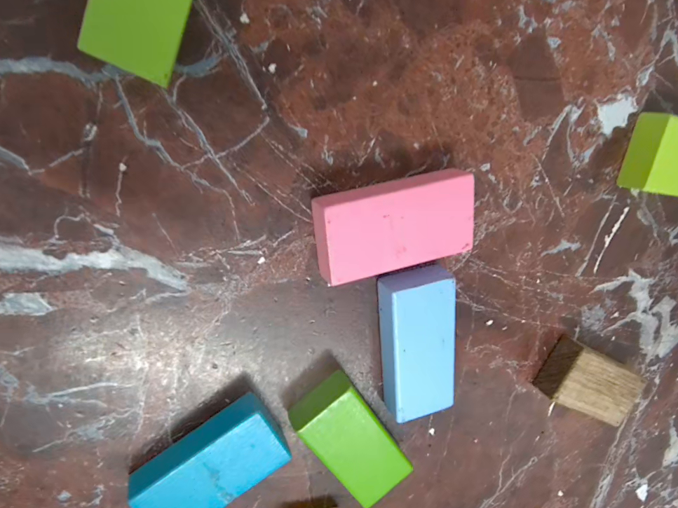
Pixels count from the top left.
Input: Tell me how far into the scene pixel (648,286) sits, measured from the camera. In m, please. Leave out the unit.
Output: 0.259
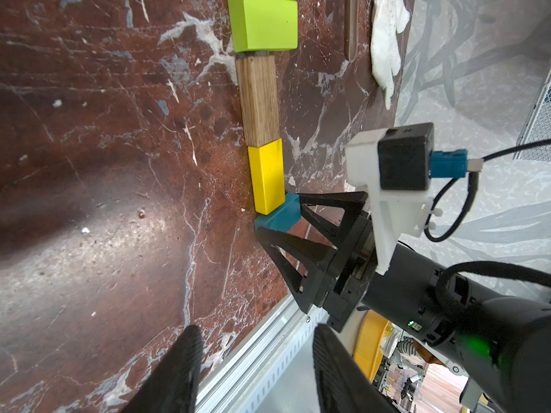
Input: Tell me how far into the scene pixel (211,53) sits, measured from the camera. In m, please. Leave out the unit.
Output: 0.151
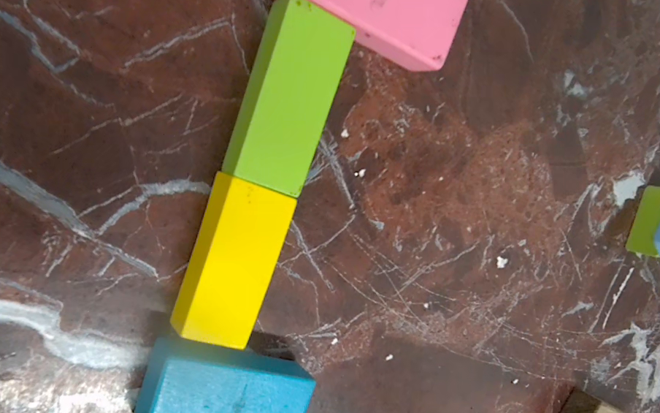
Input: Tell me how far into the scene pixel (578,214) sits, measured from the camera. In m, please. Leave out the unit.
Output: 0.261
